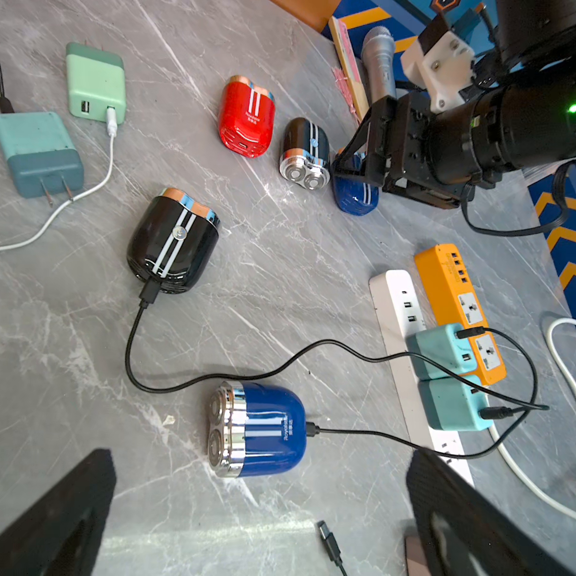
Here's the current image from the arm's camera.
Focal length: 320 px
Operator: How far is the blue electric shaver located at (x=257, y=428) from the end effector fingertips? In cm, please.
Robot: My estimate: 12.4 centimetres.
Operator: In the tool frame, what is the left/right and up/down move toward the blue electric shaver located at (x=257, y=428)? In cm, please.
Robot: Move the gripper 0.4 centimetres to the left and 8.8 centimetres down.
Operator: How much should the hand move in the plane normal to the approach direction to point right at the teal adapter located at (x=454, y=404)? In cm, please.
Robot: The alignment correction needed for the teal adapter located at (x=454, y=404) in the gripper's own frame is 16.4 centimetres to the right and 12.4 centimetres down.
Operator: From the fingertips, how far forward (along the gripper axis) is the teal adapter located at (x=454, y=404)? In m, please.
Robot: Roughly 0.140 metres.
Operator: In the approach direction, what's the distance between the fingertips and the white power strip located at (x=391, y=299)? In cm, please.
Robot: 22.7 centimetres along the approach axis.
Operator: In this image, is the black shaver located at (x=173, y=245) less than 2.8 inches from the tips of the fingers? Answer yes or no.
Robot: no
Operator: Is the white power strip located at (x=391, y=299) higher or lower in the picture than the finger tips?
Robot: The white power strip located at (x=391, y=299) is higher in the picture.
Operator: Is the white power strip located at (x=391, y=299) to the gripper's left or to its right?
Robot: Right, as far as I can tell.
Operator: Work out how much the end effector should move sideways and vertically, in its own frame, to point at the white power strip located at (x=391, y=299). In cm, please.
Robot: In the gripper frame, pointing the fingers straight at the white power strip located at (x=391, y=299) calls for a shift of 13.2 centimetres to the right and 7.6 centimetres down.
